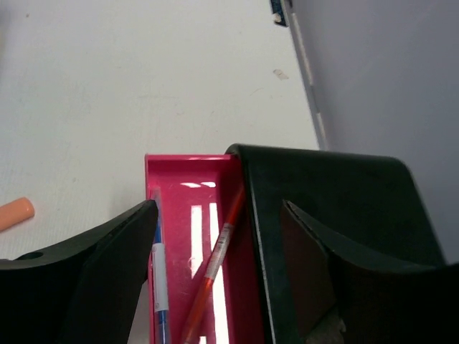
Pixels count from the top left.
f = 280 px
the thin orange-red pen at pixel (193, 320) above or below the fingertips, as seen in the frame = below
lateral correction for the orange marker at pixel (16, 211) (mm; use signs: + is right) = -226
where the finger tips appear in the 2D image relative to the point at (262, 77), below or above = below
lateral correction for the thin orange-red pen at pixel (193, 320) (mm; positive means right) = -21
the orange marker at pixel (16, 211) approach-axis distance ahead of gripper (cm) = 7.8
